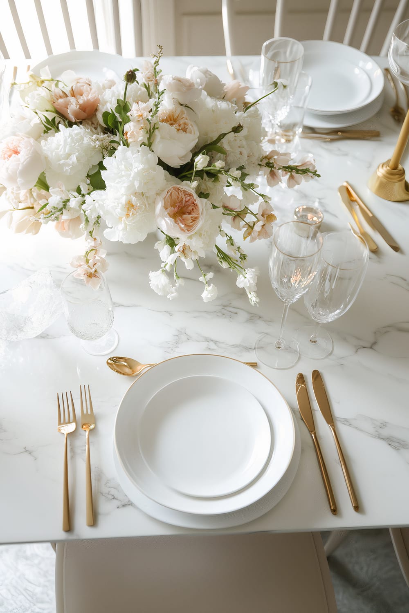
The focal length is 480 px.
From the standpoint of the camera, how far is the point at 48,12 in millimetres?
2516

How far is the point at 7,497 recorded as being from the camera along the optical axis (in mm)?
693

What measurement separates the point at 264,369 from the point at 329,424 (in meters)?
0.14

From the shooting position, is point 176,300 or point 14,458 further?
point 176,300

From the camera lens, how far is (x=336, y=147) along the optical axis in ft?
4.09

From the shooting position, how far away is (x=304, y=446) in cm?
77

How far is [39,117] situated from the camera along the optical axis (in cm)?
84

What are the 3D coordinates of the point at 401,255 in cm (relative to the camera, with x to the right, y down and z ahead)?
(43, -11, 104)

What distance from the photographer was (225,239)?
3.42 feet

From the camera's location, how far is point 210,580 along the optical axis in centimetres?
90

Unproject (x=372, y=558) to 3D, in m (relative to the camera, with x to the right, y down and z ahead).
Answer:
(0.51, 0.77, 1.46)

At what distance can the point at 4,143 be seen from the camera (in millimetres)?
772

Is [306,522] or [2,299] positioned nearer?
[306,522]

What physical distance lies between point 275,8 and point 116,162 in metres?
2.33

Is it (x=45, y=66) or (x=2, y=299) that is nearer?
(x=2, y=299)

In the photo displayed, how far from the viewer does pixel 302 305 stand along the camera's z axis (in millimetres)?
968

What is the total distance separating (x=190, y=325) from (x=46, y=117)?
451mm

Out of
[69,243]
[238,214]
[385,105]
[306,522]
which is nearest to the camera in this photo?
[306,522]

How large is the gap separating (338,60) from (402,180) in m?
0.51

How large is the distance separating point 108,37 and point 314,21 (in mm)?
1124

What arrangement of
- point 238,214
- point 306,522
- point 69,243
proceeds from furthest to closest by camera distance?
1. point 69,243
2. point 238,214
3. point 306,522

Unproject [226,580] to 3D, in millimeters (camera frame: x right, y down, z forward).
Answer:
(41, 521, 910)

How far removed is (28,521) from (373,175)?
101 cm
